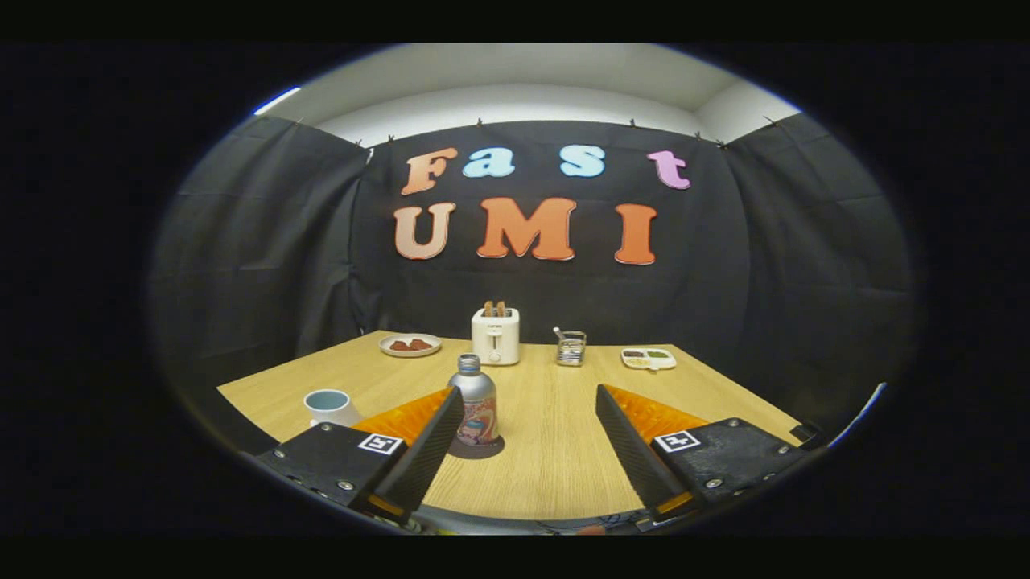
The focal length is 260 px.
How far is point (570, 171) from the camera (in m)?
0.95
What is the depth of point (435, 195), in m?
1.05
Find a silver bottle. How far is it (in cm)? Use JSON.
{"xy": [475, 402], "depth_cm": 33.1}
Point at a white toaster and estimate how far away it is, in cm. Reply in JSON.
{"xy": [496, 335], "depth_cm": 74.0}
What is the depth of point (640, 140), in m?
0.89
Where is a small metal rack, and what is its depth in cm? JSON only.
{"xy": [570, 348], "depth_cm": 77.9}
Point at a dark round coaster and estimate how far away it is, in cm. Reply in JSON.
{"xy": [476, 451], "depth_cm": 33.0}
